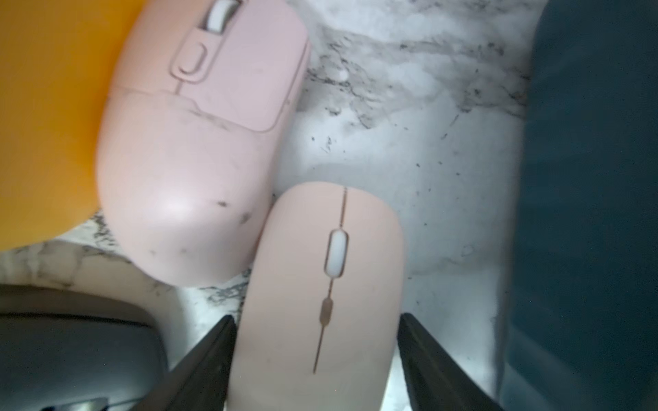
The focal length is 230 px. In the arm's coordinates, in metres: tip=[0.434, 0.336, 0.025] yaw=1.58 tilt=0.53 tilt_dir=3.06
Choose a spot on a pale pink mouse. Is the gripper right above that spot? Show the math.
Pale pink mouse: pixel (320, 284)
Where the gripper would land: (323, 332)
Gap right in the image: about -0.003 m
Gap up in the image: about 0.023 m
Image right, in the arm's axes = (cos(yaw), sin(yaw)) = (cos(1.58), sin(1.58)) = (-0.009, 1.000)
Image up, in the arm's axes = (-sin(yaw), cos(yaw)) = (-1.000, -0.009)
Move = gap right * image right + gap up * image up = -0.003 * (-0.009, 1.000) + 0.023 * (-1.000, -0.009) = (-0.023, -0.003) m
Target = tip + move = (0.434, 0.336) + (-0.023, -0.003) = (0.411, 0.333) m
Length of the move = sqrt((-0.023)^2 + (-0.003)^2) = 0.023 m
Lined up (within 0.02 m)? 0.023 >= 0.02, so no
